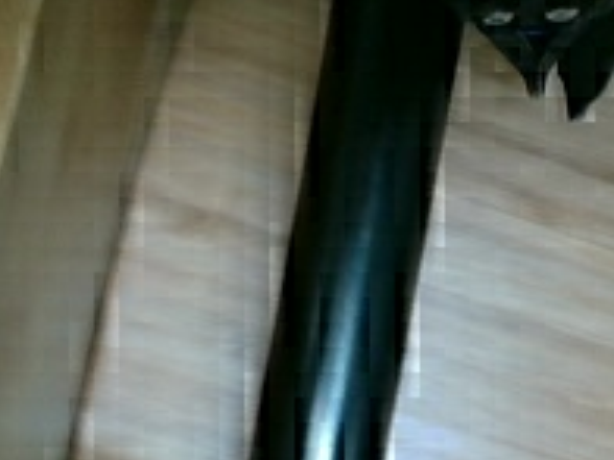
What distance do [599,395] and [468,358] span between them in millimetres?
32

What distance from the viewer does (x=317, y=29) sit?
0.727ft

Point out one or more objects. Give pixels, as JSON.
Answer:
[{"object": "black bar", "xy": [336, 336]}]

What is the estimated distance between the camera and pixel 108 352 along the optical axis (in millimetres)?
217

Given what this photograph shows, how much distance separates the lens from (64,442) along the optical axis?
0.694ft

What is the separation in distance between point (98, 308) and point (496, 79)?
104 mm

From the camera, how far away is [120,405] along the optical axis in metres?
0.217

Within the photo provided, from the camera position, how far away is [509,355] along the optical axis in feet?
0.723

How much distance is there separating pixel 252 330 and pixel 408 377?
0.123ft

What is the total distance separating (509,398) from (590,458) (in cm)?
2.4

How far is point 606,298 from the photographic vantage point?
0.222 metres

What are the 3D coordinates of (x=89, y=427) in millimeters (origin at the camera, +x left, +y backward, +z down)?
(48, -217, 44)

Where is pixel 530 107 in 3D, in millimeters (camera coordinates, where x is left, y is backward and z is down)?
(-52, -224, -29)

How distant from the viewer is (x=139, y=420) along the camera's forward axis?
8.52 inches

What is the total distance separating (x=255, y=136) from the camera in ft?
0.722
